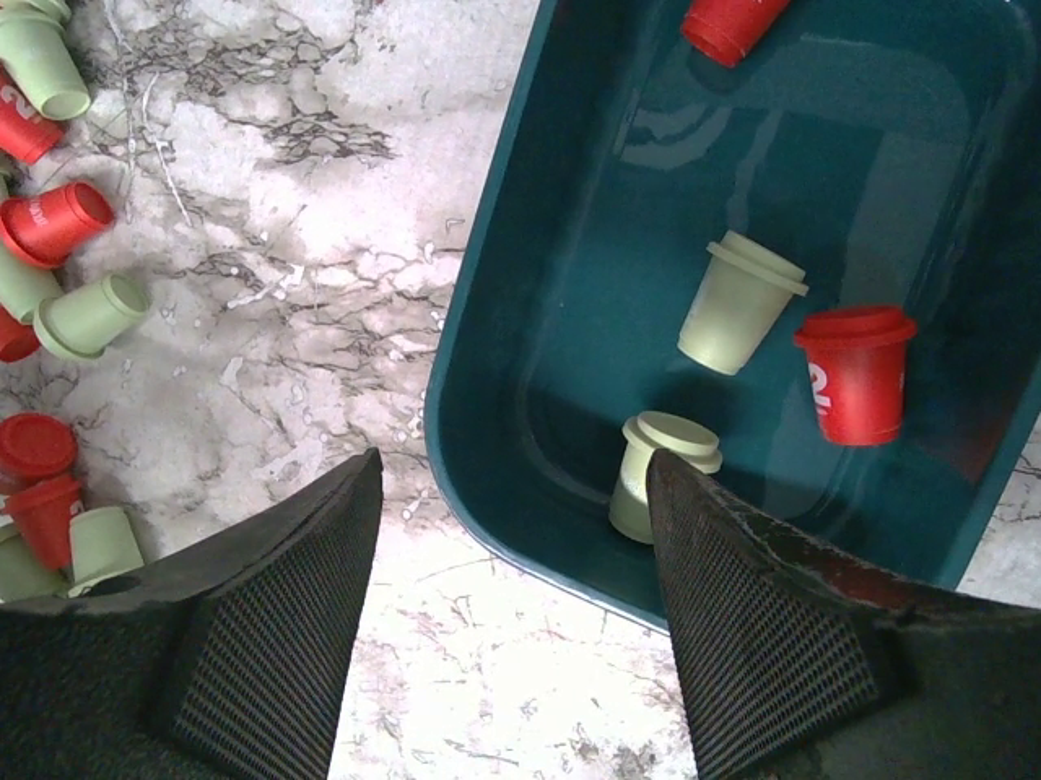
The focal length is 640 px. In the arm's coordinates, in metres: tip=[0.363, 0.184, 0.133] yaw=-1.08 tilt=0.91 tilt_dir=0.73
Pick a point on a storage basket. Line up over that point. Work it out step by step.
Storage basket: at (480, 325)
Spot straight below the gripper: (592, 437)
Error right in the image: about -0.030 m
Error up in the image: about 0.041 m
Image right, in the arm's axes = (cos(yaw), sin(yaw)) = (cos(-1.08), sin(-1.08)) = (0.471, -0.882)
Image up, in the arm's axes = (-sin(yaw), cos(yaw)) = (0.882, 0.471)
Move = error right * image right + error up * image up = -0.030 * (0.471, -0.882) + 0.041 * (0.882, 0.471) = (0.022, 0.046) m
Target = tip + move = (0.363, 0.184) + (0.022, 0.046) = (0.385, 0.230) m
Length of the move = sqrt(0.022^2 + 0.046^2) = 0.051 m
Lined up to begin with (within 0.02 m)? 0.051 >= 0.02, so no
